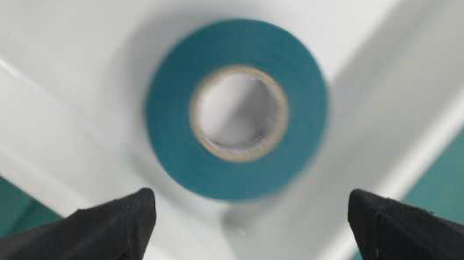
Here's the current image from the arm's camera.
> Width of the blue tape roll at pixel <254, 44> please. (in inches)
It measures about 2.8 in.
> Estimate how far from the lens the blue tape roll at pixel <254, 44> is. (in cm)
20.8 cm.
